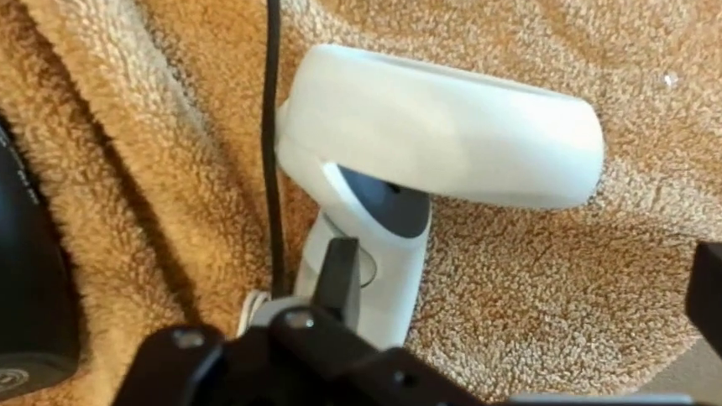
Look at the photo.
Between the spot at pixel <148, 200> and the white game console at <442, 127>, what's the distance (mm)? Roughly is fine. 101
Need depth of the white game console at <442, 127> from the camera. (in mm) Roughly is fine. 146
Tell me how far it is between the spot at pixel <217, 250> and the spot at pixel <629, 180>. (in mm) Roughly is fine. 172
